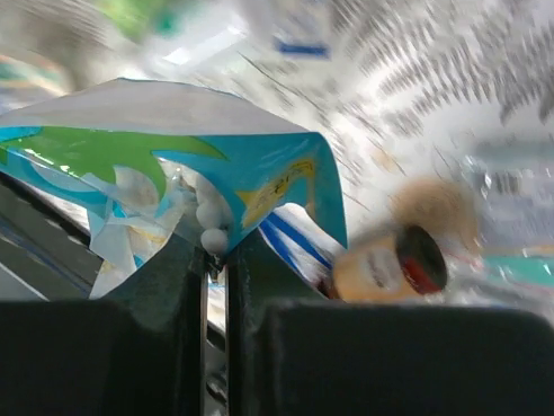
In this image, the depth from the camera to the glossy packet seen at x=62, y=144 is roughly 10 centimeters.
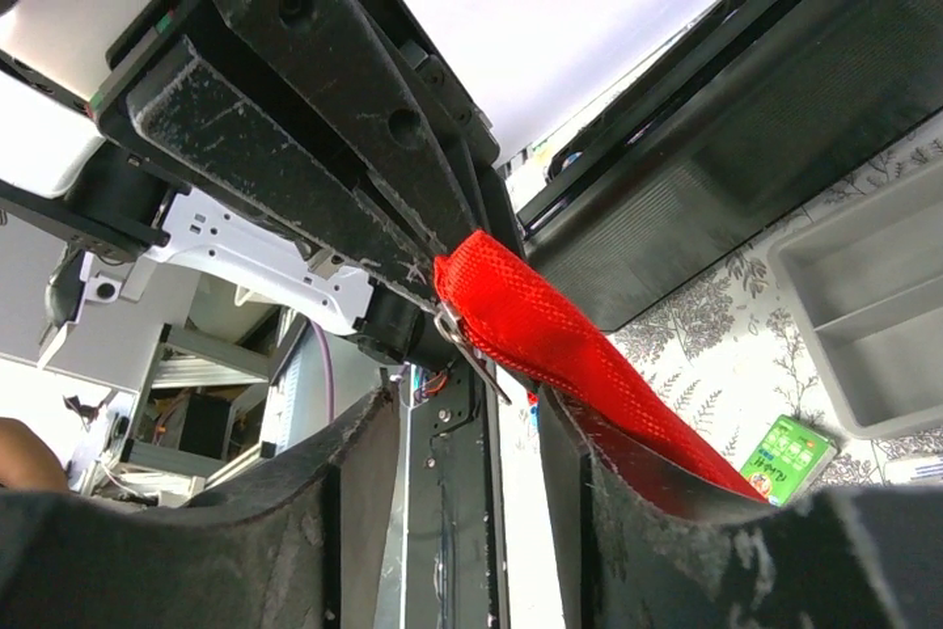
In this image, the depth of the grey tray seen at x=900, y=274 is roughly 35 centimeters.
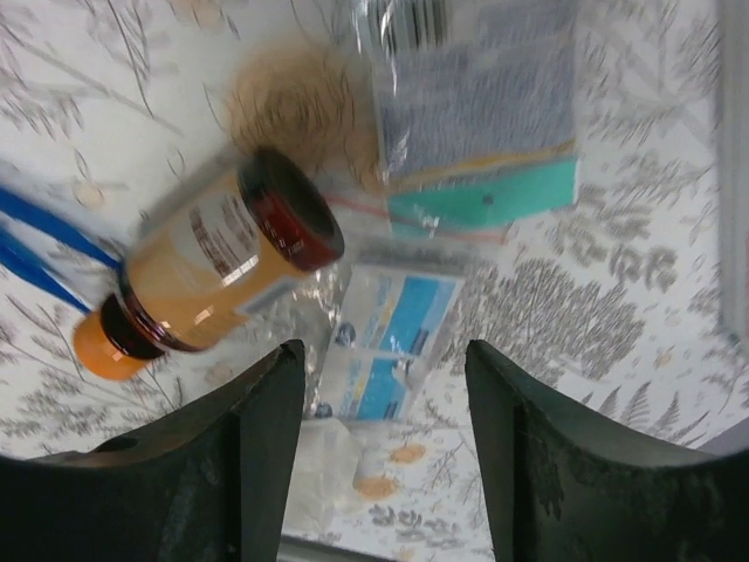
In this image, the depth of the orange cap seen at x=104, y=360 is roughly 18 centimeters.
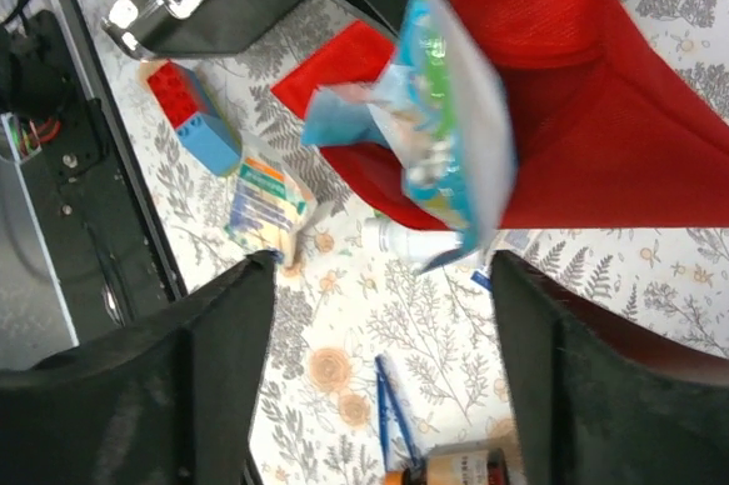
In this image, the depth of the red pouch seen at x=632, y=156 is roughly 17 centimeters.
